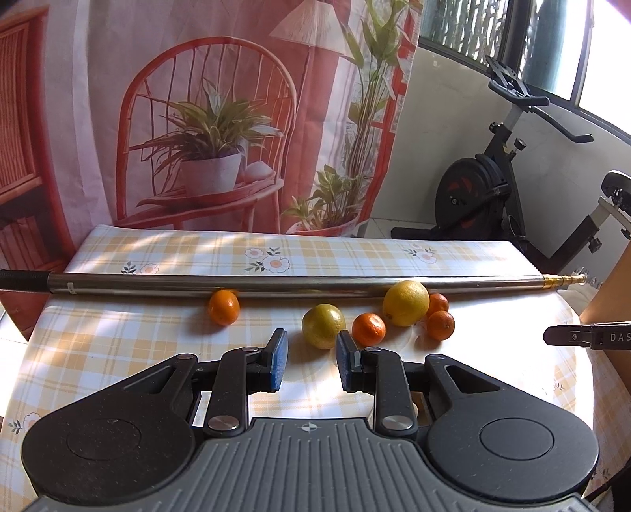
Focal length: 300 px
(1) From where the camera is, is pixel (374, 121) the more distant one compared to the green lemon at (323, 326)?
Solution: Yes.
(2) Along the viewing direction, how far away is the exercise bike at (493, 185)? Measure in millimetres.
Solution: 1057
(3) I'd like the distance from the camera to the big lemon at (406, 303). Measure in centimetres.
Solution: 33.2
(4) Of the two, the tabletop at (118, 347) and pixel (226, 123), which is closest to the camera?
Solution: tabletop at (118, 347)
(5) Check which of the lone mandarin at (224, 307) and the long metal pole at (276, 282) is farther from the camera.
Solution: long metal pole
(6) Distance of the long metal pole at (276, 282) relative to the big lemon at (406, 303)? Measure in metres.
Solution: 0.157
